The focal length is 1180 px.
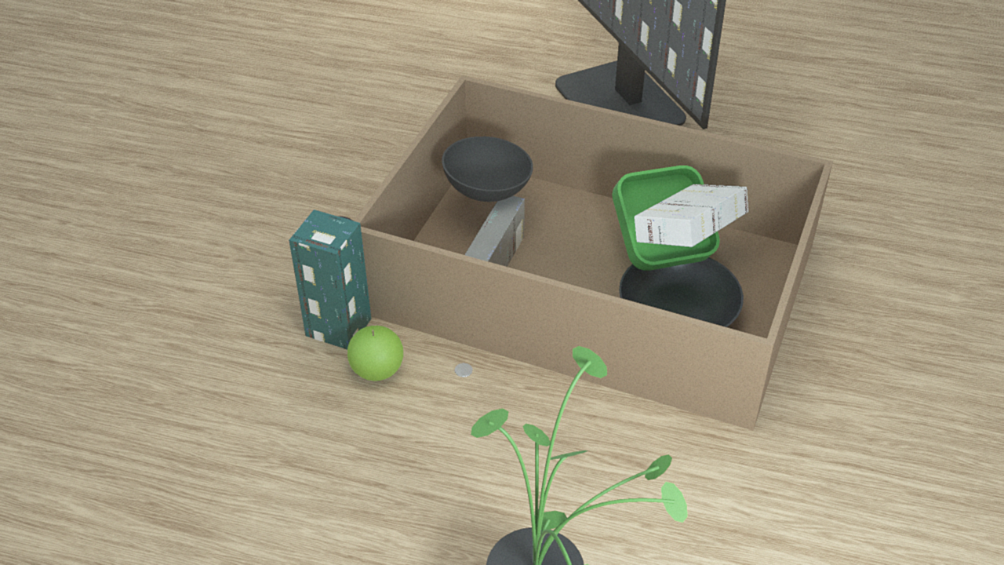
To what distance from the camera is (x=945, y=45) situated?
228.0cm

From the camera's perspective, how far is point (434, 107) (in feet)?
7.02

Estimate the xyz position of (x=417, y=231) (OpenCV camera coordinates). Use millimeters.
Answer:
(-134, -81, 1886)

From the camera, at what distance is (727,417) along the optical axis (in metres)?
1.61

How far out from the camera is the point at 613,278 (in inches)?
71.57

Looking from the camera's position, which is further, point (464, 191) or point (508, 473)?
point (464, 191)

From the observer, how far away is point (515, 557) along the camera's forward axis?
135.1 centimetres

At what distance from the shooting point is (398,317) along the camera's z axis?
5.711ft

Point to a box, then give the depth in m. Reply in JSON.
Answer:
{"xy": [331, 278], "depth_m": 1.620}

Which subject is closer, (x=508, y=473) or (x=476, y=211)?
(x=508, y=473)

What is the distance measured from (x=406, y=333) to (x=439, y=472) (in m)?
0.26

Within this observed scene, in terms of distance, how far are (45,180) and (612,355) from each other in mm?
1033

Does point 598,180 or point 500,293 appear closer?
point 500,293

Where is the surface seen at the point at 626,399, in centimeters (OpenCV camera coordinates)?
(17.3, 16.3, 164.9)

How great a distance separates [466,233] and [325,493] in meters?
0.53

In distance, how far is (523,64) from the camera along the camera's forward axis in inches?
88.04

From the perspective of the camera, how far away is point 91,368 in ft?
5.55

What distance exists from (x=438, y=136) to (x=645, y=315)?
509mm
